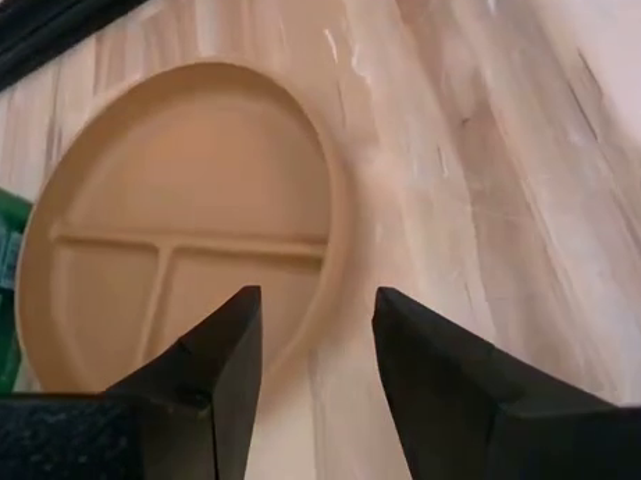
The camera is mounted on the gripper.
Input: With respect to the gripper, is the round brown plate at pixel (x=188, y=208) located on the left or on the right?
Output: It's left for the round brown plate at pixel (x=188, y=208).
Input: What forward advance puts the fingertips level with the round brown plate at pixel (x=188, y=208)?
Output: Roughly 0.098 m ahead of the tips.
